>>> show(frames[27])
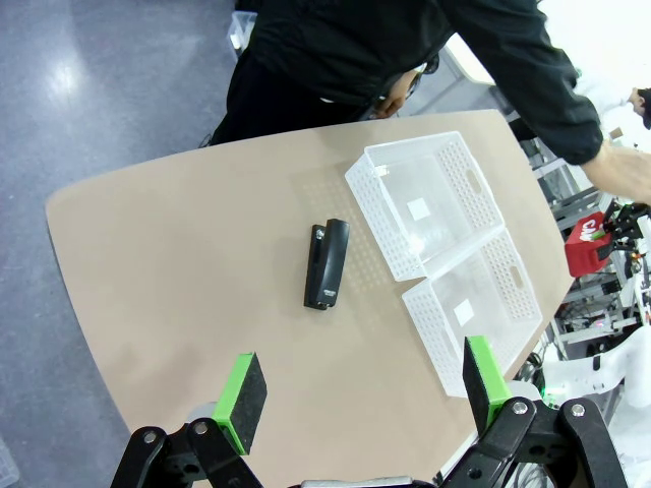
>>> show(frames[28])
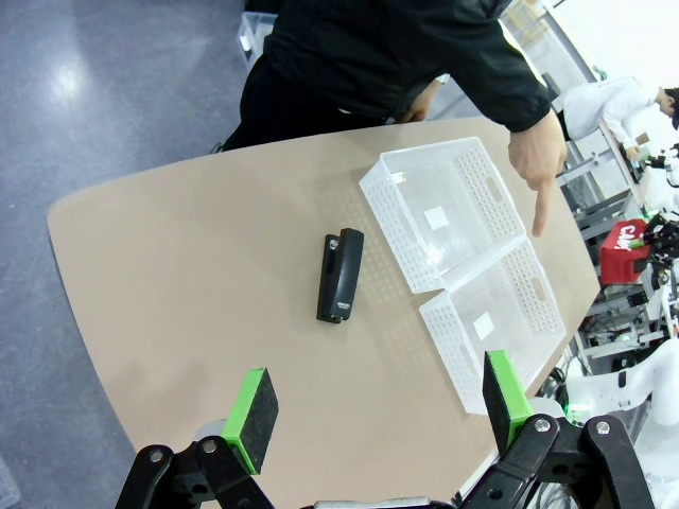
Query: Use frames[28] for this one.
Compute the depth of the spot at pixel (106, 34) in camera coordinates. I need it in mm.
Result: 1330
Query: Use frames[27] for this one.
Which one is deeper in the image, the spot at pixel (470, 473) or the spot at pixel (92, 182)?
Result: spot at pixel (92, 182)
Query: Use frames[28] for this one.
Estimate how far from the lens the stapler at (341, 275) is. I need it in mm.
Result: 461
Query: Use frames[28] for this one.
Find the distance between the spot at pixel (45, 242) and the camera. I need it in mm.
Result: 1027
